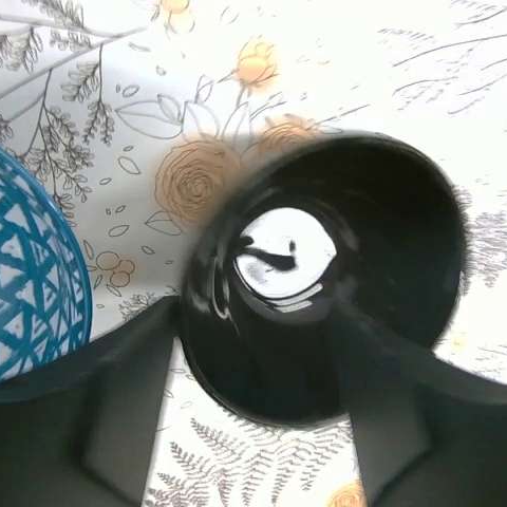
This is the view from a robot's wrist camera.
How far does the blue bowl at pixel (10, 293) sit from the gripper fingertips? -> 9 cm
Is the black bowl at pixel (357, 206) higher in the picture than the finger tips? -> Yes
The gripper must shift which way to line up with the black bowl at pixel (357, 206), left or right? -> Right
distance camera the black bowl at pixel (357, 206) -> 17 cm
